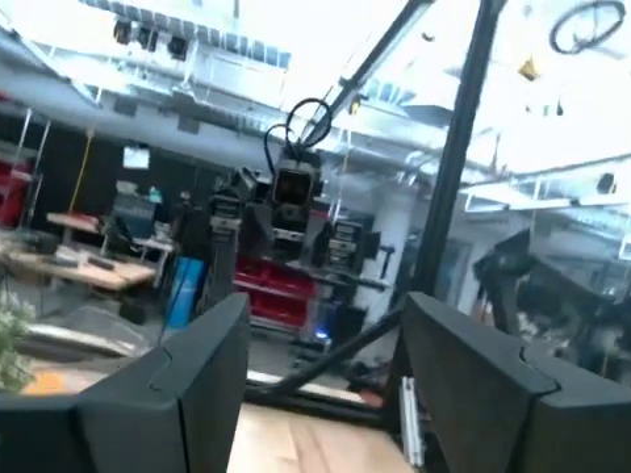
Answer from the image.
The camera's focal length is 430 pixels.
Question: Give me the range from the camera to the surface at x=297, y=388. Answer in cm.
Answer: 81 centimeters

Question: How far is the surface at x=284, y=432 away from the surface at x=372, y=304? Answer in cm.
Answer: 342 centimeters

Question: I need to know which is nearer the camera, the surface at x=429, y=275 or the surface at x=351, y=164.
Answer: the surface at x=429, y=275

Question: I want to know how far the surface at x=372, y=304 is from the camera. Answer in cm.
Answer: 403 centimeters

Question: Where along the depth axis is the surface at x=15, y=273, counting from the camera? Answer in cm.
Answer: 181 centimeters

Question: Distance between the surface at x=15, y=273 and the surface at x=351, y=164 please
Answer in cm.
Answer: 343 centimeters

